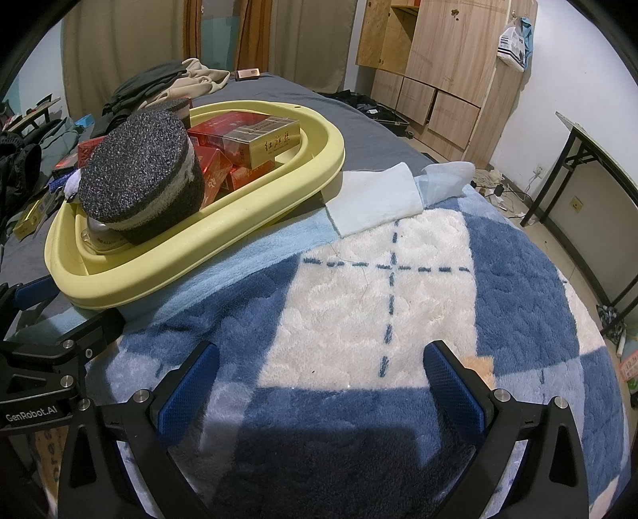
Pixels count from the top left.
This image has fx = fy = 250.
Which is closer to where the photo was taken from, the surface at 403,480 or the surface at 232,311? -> the surface at 403,480
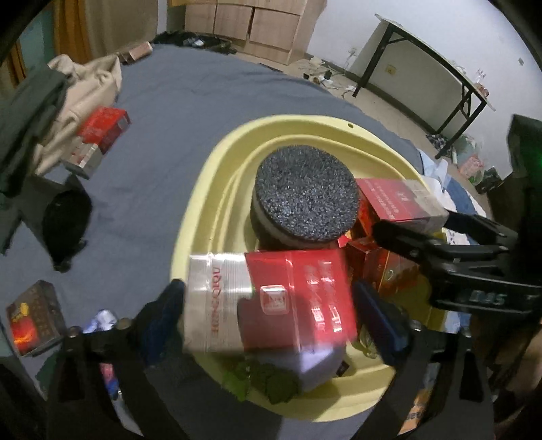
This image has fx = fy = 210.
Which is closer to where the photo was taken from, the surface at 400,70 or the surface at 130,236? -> the surface at 130,236
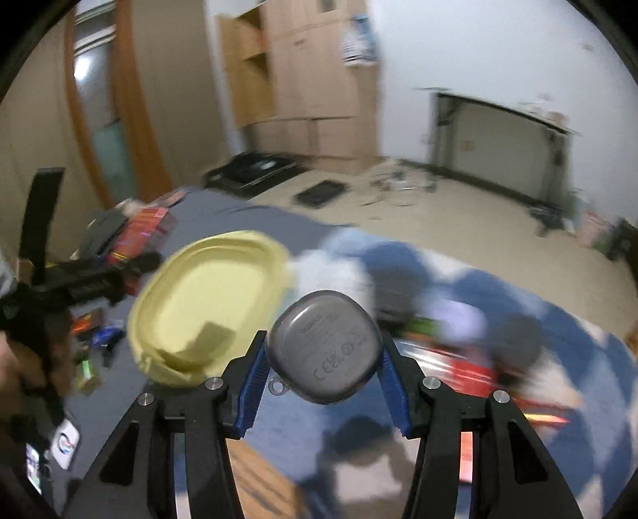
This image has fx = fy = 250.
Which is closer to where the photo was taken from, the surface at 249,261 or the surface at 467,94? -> the surface at 249,261
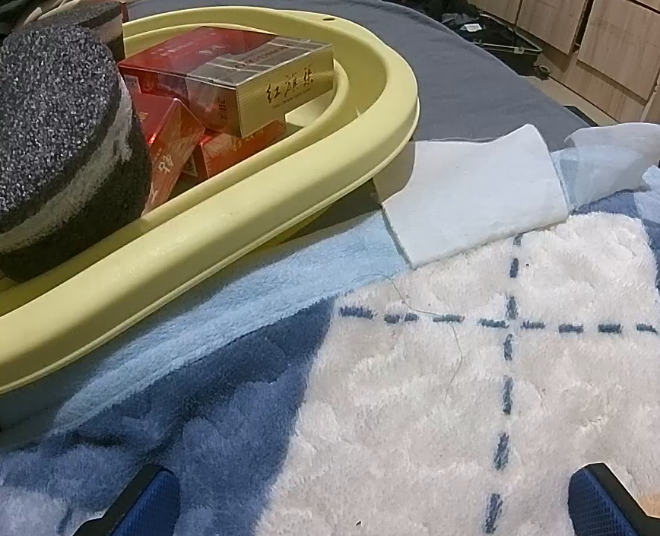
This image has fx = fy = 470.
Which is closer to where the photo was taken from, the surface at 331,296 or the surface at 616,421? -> the surface at 616,421
